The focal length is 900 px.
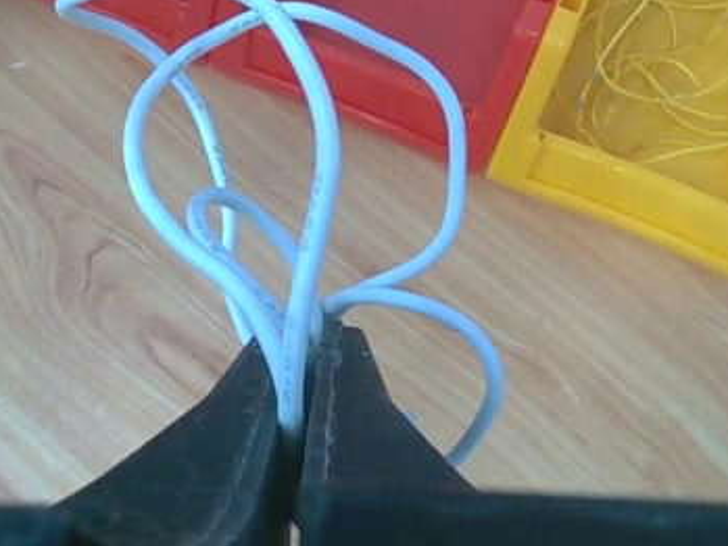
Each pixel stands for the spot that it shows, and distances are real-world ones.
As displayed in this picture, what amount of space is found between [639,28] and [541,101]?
9.3 centimetres

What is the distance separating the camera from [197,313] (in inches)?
14.98

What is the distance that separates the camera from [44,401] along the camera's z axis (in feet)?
1.230

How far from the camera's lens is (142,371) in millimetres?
377

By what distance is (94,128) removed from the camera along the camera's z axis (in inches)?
15.45

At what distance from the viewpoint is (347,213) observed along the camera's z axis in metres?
0.386

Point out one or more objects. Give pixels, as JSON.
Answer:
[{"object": "looped white cable", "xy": [293, 82]}]

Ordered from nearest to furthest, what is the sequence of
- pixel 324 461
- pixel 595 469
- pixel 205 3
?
1. pixel 324 461
2. pixel 205 3
3. pixel 595 469

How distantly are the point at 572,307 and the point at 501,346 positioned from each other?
3.4 cm

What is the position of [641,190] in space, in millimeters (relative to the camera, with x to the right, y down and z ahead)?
(105, -32, 343)

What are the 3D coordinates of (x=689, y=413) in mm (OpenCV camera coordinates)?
(133, 57, 373)

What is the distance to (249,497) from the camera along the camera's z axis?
0.262ft

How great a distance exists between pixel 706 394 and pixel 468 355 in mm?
99

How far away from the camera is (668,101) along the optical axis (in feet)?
1.268

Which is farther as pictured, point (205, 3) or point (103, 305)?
point (103, 305)

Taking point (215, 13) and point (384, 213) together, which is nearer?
point (215, 13)

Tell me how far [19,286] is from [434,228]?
181 mm

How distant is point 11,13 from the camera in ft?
1.314
